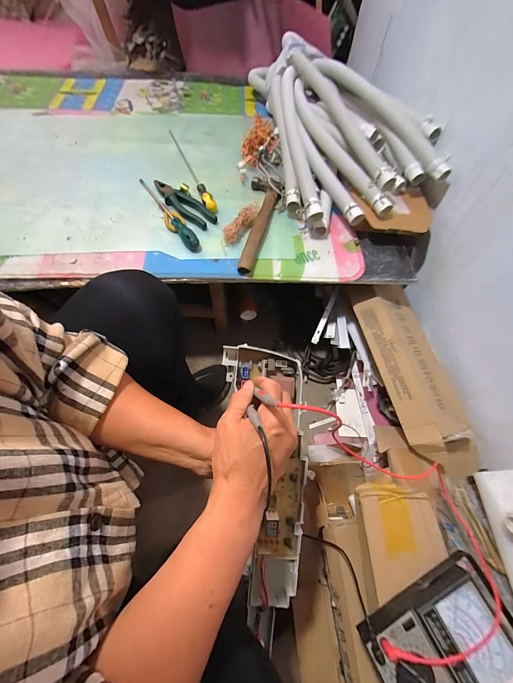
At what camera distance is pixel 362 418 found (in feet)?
2.335

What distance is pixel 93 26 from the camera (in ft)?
2.760

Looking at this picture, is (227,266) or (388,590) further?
(227,266)

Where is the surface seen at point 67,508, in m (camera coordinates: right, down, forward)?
(-0.152, 0.134, 0.220)

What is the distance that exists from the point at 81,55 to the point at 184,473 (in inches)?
53.86

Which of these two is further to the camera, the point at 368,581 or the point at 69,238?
the point at 69,238

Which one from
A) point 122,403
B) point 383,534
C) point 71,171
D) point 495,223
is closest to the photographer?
point 122,403

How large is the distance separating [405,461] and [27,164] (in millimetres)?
1138

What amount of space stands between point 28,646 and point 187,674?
10.7 centimetres

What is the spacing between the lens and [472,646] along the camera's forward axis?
0.328m

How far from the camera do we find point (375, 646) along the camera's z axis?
0.326 meters

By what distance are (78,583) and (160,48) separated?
1420 mm

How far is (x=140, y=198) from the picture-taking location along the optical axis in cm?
65.3

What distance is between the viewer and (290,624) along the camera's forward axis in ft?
1.748

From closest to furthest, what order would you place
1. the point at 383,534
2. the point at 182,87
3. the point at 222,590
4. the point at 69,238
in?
the point at 222,590, the point at 383,534, the point at 69,238, the point at 182,87

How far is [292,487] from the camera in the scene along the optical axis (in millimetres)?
368

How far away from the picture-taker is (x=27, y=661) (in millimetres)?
150

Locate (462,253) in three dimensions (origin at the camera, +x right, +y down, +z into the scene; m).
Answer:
(0.446, -0.191, 0.590)

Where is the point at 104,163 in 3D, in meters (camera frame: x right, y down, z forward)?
(-0.387, -0.455, 0.696)

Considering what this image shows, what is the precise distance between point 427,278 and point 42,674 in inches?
33.05

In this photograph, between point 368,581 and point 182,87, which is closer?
point 368,581

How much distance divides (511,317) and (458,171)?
1.128 feet

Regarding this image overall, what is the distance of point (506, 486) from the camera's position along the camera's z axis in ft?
1.473
